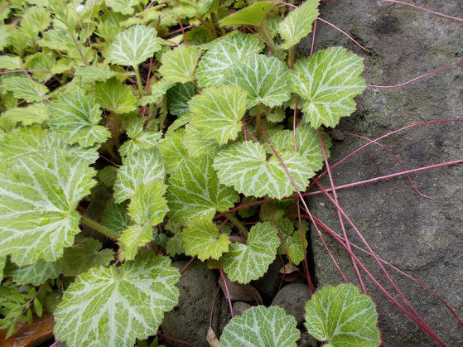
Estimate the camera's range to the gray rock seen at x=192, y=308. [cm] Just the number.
26.7

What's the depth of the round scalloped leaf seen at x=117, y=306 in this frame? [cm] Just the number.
22.7

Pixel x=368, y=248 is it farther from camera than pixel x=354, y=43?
no

